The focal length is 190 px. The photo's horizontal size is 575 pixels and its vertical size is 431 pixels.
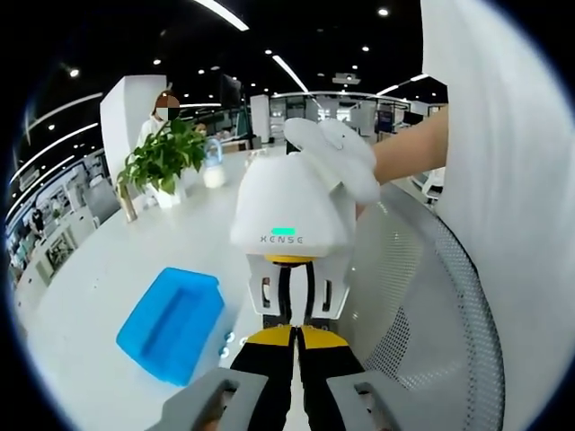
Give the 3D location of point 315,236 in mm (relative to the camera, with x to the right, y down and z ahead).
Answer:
(8, 1, 82)

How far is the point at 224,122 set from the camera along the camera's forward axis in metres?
4.09

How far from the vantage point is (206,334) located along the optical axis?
0.709ft

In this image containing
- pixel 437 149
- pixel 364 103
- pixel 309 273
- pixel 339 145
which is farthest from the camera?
pixel 364 103

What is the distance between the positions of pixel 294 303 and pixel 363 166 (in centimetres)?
23.9

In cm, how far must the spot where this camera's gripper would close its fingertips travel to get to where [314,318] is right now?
3.6

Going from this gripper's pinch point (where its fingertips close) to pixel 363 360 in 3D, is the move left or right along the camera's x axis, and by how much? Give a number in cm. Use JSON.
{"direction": "right", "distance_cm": 7.8}

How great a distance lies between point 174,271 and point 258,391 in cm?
29.6

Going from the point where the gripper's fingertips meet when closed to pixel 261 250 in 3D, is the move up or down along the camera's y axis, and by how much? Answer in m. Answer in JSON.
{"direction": "up", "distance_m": 0.051}

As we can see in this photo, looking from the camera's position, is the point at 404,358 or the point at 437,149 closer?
the point at 404,358

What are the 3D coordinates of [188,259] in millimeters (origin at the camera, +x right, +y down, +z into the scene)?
(-244, 57, 368)

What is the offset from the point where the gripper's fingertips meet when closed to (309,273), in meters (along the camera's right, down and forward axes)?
(0.005, -0.026, 0.034)

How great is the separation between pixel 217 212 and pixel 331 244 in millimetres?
533

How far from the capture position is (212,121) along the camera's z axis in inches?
157.75

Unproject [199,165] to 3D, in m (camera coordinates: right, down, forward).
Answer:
(-0.382, -0.263, 0.633)

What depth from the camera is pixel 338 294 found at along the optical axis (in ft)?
0.48

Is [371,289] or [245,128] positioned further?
[245,128]

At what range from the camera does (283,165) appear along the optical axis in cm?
8.6

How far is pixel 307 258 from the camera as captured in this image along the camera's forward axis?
91 millimetres

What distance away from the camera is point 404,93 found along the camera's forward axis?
3732mm

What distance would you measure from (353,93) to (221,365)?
598.1 cm

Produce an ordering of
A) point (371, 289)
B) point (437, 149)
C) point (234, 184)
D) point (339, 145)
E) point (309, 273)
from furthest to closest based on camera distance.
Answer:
point (234, 184) → point (371, 289) → point (437, 149) → point (309, 273) → point (339, 145)

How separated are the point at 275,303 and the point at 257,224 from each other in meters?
0.09

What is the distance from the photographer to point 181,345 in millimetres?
161

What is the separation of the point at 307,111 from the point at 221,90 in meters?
4.13

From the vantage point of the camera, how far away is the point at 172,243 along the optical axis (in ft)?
1.38

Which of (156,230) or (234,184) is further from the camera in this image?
(234,184)
